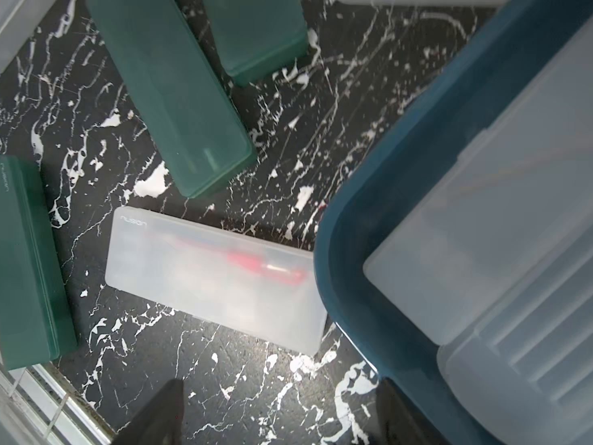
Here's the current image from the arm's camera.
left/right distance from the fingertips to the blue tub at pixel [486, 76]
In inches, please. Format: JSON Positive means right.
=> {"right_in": 4.1}
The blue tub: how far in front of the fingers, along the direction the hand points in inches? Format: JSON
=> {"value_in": 3.8}
